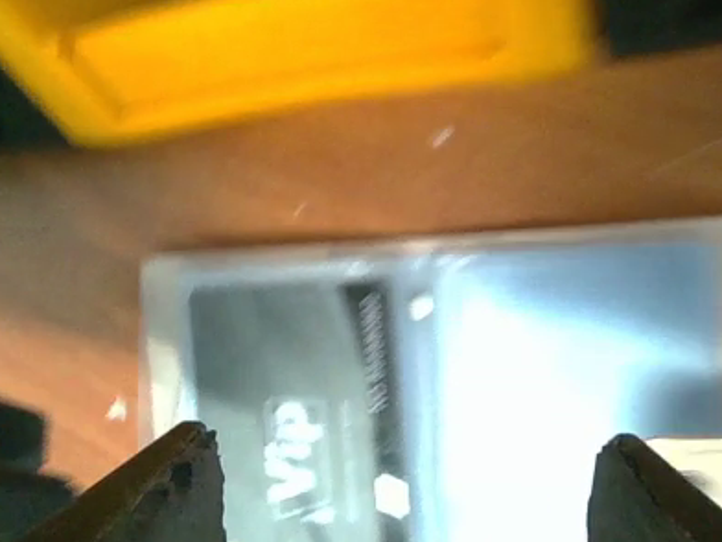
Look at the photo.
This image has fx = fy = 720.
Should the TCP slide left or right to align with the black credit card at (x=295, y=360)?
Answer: Left.
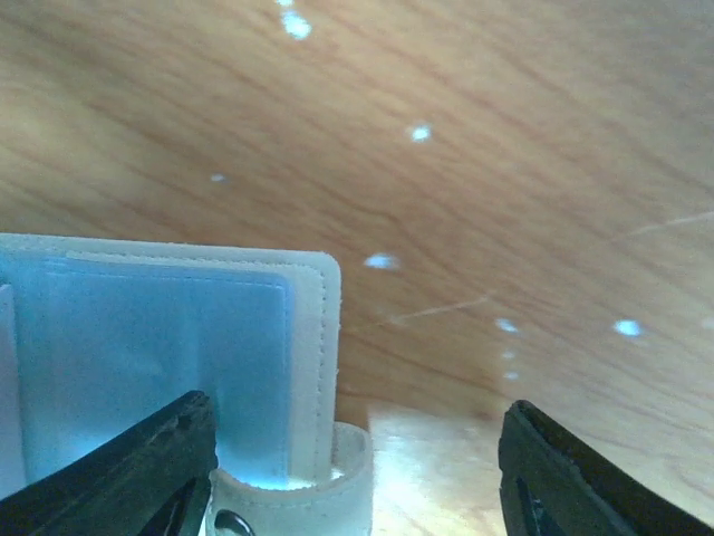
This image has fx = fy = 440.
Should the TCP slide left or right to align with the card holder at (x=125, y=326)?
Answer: Left.
